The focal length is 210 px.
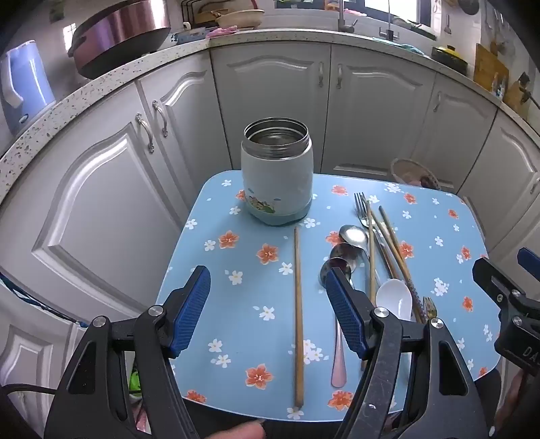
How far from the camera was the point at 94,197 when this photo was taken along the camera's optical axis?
0.28 metres

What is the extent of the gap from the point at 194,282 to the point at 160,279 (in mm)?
505

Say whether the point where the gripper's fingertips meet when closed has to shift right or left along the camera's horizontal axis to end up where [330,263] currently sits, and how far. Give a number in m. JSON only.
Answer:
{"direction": "right", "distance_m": 0.078}

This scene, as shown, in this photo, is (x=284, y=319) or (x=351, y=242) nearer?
(x=284, y=319)

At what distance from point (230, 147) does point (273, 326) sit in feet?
2.99

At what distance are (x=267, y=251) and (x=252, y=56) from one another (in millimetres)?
729

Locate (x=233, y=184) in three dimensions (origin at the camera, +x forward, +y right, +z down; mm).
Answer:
(376, -61, -67)

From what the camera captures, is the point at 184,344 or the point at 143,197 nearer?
the point at 184,344

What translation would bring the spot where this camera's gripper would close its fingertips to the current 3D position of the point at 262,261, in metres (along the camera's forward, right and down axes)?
(0.147, -0.006, 0.019)

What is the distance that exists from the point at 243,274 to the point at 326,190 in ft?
0.66

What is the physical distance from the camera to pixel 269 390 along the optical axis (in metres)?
0.17

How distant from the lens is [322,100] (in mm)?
713

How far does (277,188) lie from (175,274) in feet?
0.61

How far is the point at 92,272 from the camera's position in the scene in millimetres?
275

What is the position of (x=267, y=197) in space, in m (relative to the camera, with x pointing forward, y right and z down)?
(0.267, 0.001, -0.031)

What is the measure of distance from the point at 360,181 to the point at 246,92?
637 millimetres

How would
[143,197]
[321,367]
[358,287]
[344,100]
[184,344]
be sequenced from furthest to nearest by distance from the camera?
[344,100], [143,197], [358,287], [321,367], [184,344]

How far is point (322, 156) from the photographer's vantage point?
93.8 centimetres

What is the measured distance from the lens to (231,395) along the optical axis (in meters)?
0.17

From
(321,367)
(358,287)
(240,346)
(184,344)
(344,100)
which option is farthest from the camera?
(344,100)

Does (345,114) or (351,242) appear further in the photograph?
(345,114)

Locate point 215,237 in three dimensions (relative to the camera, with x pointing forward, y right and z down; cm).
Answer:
(30.7, -7.7, 2.4)

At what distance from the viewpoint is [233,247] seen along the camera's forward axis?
11.58 inches

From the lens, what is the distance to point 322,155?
0.93 meters

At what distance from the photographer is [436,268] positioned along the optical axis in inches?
9.45

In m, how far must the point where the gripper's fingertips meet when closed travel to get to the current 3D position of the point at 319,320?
0.14

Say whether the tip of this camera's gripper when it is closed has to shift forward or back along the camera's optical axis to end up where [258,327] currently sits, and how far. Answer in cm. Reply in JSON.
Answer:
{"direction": "forward", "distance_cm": 9.2}
